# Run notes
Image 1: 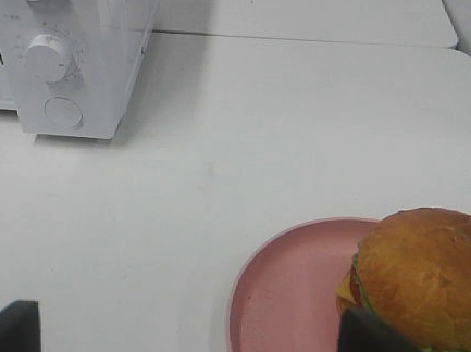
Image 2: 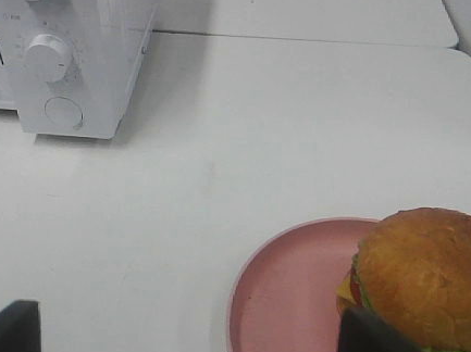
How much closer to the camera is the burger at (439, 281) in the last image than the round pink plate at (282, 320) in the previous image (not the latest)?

9 cm.

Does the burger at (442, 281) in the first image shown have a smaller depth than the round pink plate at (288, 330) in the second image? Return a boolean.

True

